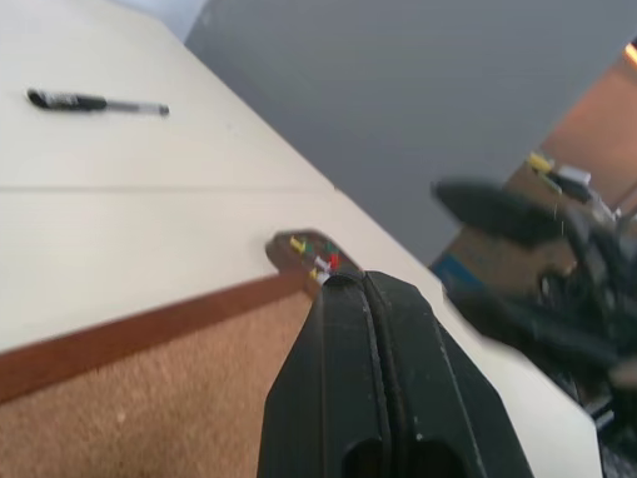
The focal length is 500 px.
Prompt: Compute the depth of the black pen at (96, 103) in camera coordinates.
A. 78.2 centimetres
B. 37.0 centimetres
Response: B

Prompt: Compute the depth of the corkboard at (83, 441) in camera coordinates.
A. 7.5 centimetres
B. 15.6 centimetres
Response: B

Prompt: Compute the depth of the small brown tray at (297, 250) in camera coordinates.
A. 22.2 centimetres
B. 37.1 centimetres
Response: B

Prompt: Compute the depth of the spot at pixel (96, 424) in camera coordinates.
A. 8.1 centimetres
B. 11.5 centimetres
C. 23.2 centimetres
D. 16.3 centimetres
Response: D

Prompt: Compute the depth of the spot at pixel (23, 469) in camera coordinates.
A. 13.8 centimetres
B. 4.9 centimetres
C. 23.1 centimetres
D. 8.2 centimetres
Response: A

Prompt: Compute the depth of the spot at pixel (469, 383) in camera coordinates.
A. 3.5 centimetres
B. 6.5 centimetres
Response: B

